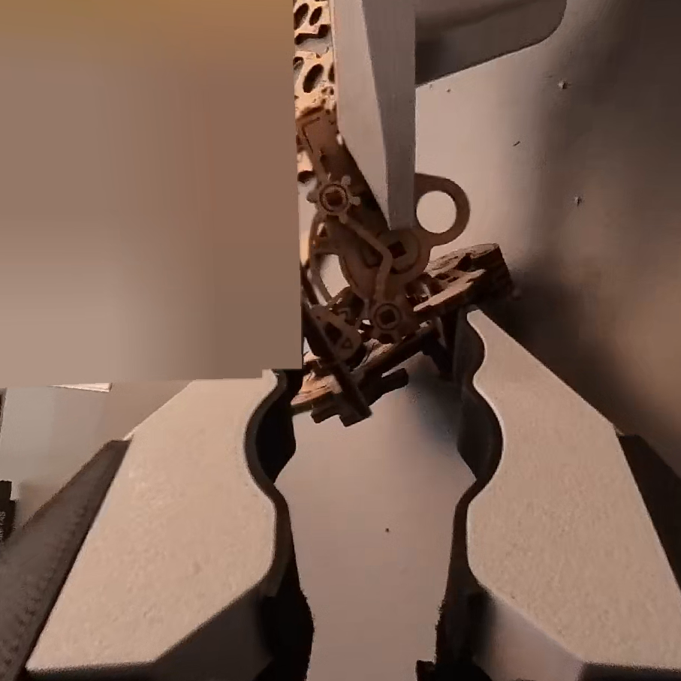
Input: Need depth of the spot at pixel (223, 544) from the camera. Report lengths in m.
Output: 0.08 m
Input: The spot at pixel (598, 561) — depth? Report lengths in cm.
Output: 7 cm
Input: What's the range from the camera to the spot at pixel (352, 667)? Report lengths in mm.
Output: 176 mm
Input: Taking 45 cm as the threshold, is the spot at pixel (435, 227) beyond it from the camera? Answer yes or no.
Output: no
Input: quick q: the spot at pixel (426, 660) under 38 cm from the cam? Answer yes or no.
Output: yes
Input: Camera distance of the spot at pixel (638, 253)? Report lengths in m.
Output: 0.15 m
